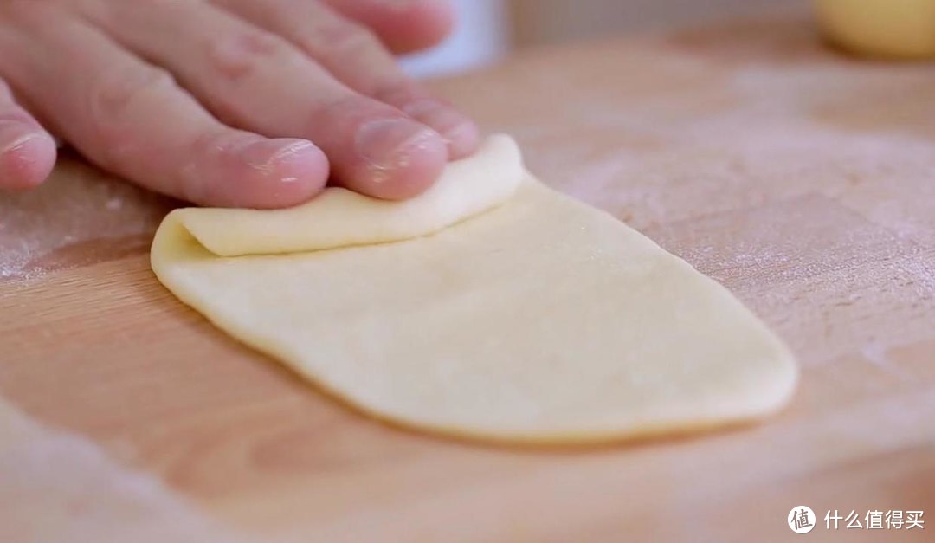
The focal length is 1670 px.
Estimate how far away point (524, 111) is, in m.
0.414
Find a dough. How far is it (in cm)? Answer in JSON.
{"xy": [479, 309], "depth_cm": 29.4}
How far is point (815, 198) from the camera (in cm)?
34.7
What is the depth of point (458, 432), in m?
0.267
